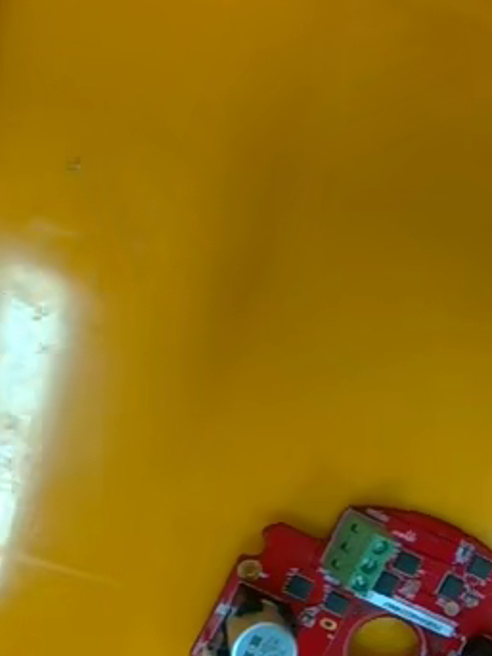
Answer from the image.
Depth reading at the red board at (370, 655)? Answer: Roughly 19.3 centimetres from the viewpoint.
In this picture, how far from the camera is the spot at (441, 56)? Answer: I'd say 17.2 centimetres.
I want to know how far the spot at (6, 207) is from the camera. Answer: The camera is 17.3 centimetres from the spot at (6, 207).
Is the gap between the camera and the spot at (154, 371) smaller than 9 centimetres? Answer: No.
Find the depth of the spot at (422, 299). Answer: It's roughly 18.3 centimetres from the lens.
